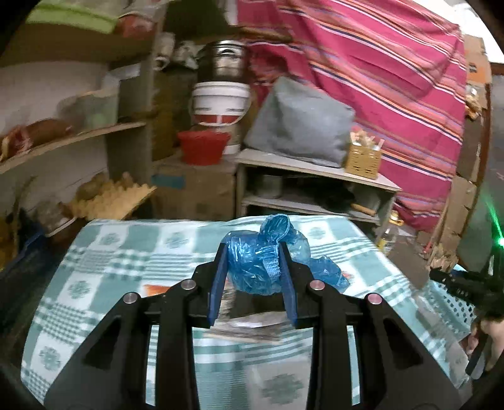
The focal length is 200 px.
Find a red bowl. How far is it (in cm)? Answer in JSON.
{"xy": [203, 146], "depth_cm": 73.4}
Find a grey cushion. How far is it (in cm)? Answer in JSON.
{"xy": [299, 126], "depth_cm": 79.2}
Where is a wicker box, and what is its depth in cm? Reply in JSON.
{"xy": [361, 160], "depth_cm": 73.9}
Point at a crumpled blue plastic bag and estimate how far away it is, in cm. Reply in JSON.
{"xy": [262, 261], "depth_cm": 11.4}
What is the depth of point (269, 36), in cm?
84.3
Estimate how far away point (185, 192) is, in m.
0.735
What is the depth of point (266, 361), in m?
0.178
